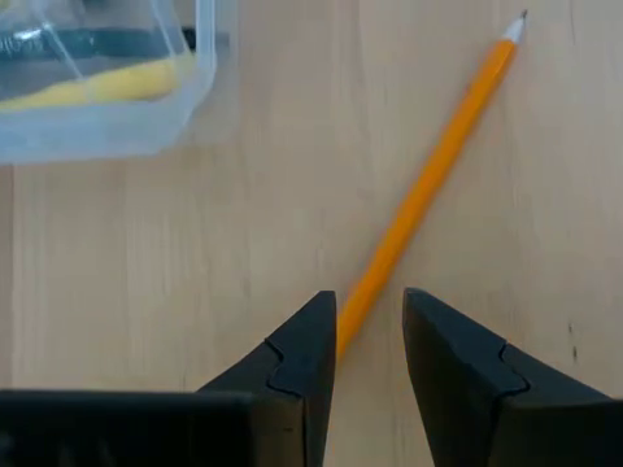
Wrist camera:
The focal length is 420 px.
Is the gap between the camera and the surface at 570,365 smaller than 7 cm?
no

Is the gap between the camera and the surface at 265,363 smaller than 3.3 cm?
no

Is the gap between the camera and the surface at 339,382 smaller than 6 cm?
no

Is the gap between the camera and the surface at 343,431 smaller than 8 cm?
no

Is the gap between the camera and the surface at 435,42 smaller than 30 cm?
yes

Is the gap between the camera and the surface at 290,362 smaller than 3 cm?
no

